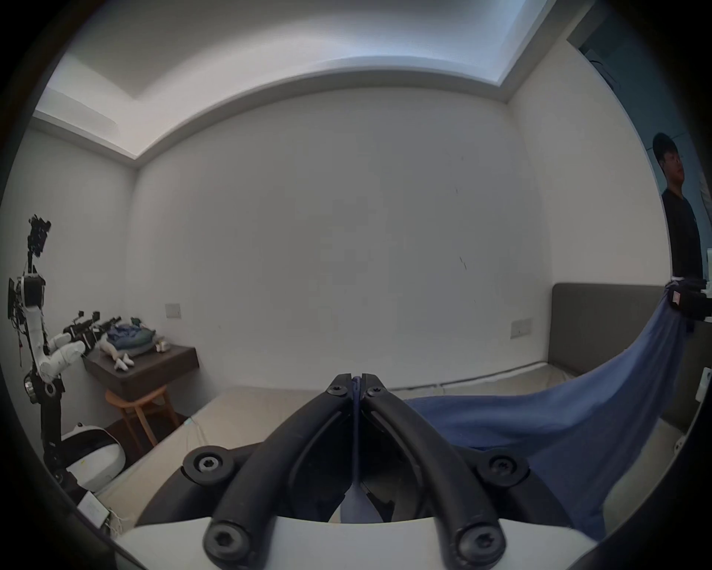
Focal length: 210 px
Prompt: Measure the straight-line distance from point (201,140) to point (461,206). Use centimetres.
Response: 183.3cm.

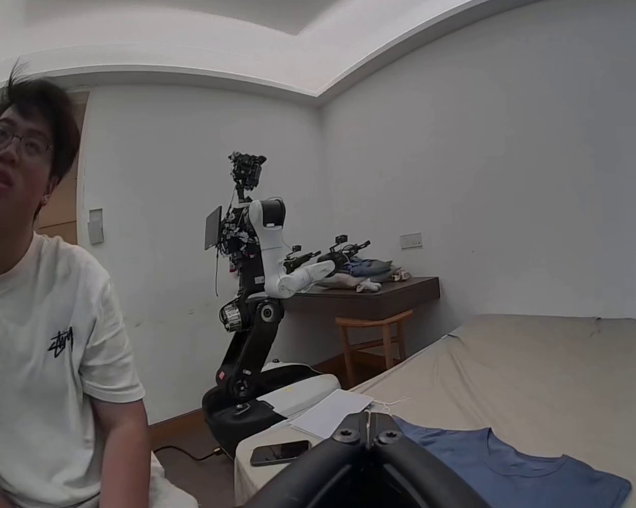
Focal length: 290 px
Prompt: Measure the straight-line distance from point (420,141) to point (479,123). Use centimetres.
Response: 41.8cm.

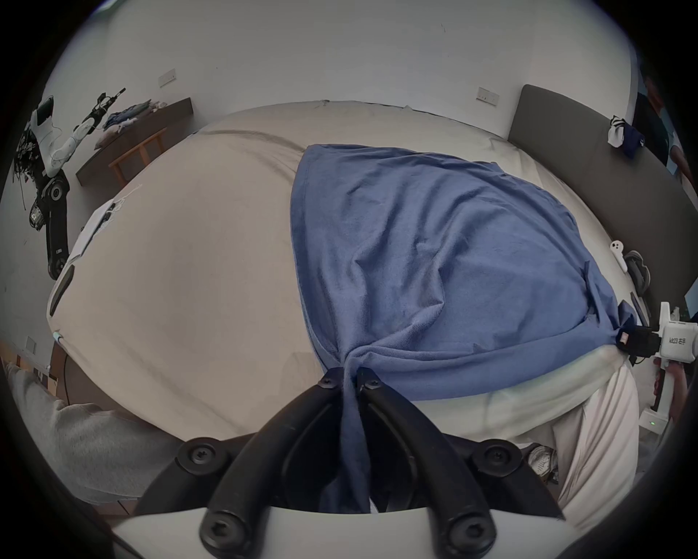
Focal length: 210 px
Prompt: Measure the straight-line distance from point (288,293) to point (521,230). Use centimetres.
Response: 35.0cm.

